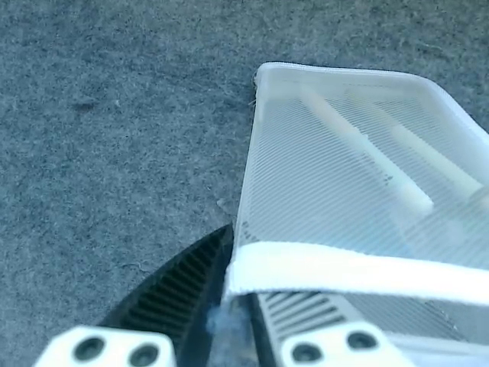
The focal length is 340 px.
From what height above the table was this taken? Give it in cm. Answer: 27.4 centimetres.
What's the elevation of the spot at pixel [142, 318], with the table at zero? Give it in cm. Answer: 19.1 centimetres.
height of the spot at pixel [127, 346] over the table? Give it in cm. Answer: 20.4 centimetres.
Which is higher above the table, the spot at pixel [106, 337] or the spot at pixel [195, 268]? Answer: The spot at pixel [106, 337].
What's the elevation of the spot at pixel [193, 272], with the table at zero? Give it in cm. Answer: 16.8 centimetres.
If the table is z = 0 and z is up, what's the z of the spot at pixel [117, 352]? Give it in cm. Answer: 20.6 centimetres.
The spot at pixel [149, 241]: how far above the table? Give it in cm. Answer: 0.0 centimetres.
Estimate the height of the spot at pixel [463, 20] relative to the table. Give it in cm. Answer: 0.0 centimetres.
